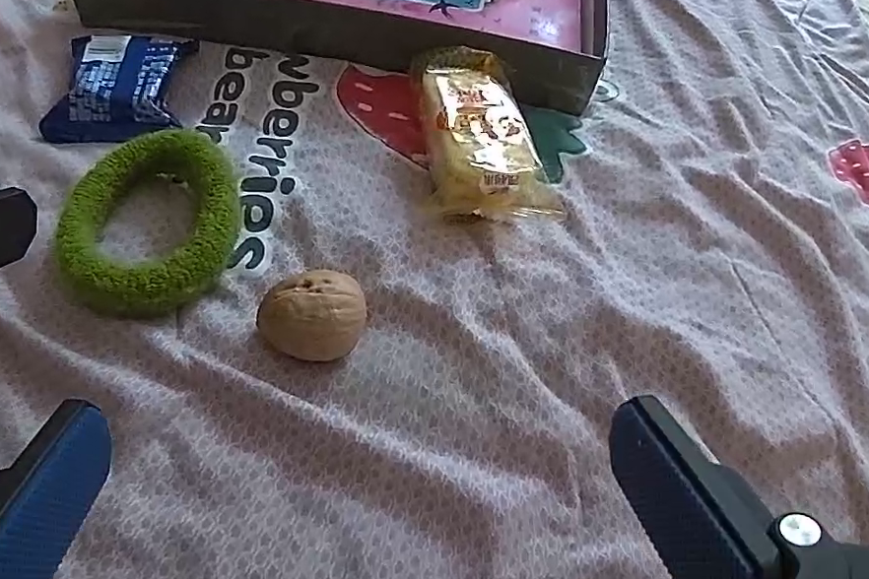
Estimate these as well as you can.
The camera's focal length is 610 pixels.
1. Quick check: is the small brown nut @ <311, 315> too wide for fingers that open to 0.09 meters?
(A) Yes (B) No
(B)
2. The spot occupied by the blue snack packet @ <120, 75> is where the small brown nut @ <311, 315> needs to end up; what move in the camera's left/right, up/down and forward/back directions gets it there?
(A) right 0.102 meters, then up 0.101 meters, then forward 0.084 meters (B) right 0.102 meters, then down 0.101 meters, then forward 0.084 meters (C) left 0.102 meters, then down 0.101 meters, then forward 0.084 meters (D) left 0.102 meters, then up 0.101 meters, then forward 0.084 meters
(D)
